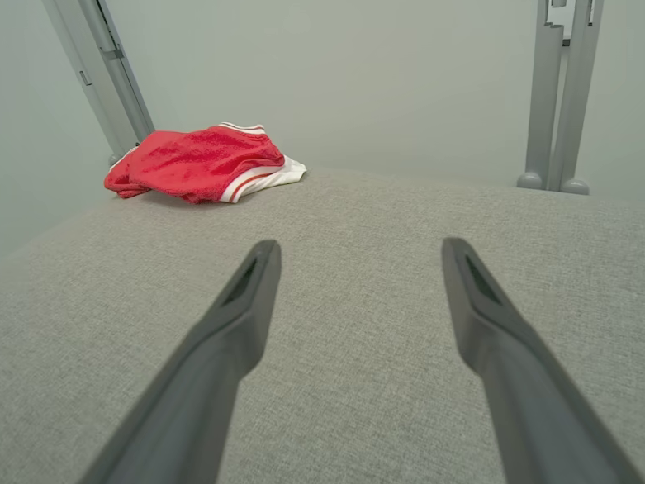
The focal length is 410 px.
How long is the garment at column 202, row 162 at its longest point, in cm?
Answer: approximately 25.3 cm
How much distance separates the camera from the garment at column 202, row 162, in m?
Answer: approximately 0.495 m
